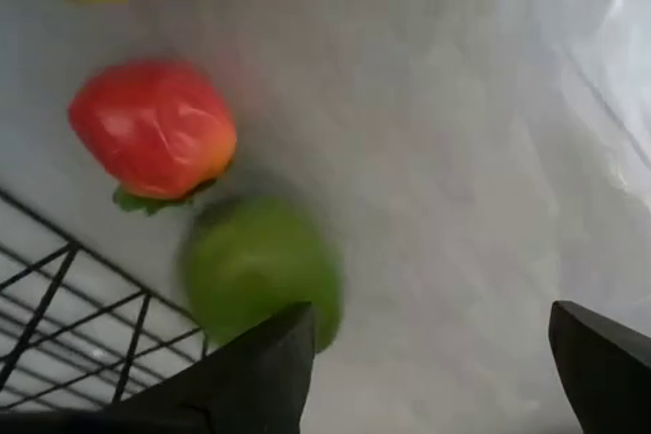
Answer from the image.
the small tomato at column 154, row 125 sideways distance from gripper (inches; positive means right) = -2.4
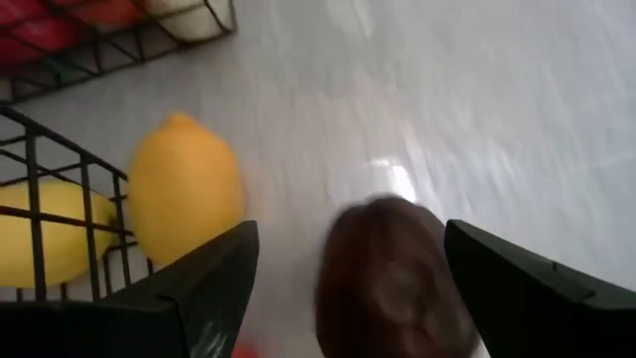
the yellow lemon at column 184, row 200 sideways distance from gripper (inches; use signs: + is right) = -2.8
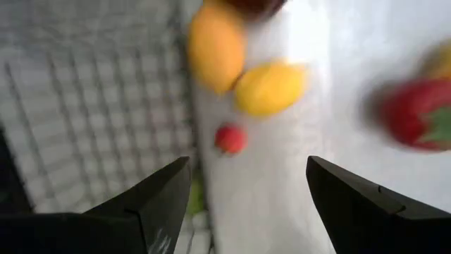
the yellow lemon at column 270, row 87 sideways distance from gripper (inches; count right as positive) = 1.0
